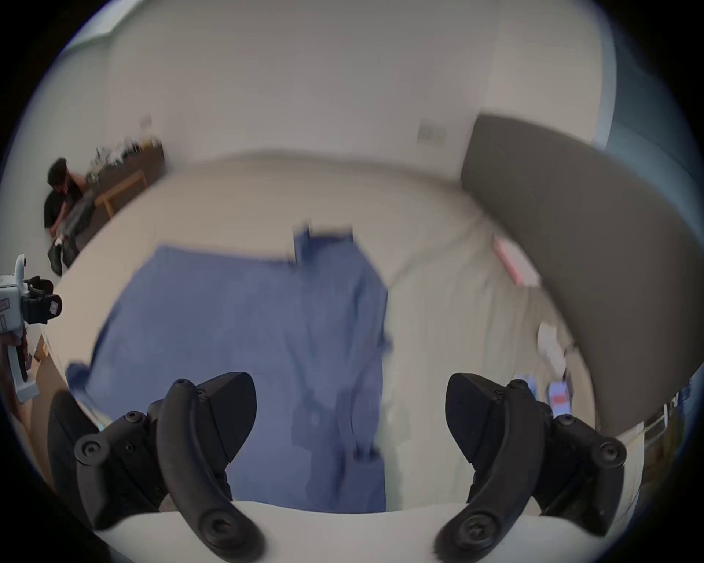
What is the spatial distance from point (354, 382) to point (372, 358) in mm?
53

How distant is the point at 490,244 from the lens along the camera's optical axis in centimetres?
64.2

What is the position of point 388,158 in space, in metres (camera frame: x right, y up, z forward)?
(0.227, 0.768, 1.141)

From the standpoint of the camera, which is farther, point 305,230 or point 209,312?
point 305,230

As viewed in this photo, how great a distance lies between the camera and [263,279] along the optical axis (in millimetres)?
419

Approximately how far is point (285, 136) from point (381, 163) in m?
0.630

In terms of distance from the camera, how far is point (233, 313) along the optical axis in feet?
1.161

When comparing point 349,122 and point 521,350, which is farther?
point 349,122

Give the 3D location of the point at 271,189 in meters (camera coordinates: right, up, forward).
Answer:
(-0.324, 0.372, 0.747)

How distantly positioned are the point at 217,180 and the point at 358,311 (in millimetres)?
1003

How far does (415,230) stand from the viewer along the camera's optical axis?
2.047ft

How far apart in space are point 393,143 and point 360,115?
0.266m

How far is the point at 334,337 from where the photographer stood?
350 millimetres

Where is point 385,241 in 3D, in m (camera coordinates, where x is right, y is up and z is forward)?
(0.092, 0.112, 0.560)

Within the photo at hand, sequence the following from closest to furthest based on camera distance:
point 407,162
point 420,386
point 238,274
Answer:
point 420,386 < point 238,274 < point 407,162

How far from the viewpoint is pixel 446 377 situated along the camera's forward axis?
0.313m

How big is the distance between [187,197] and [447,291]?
107.5 centimetres

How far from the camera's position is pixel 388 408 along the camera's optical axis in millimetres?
274

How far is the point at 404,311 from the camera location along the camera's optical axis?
40.4 cm

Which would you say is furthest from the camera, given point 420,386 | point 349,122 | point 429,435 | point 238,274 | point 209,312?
point 349,122

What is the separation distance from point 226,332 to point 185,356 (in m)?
0.093

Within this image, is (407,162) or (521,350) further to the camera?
(407,162)

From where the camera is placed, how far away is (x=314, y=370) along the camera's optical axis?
0.305 metres
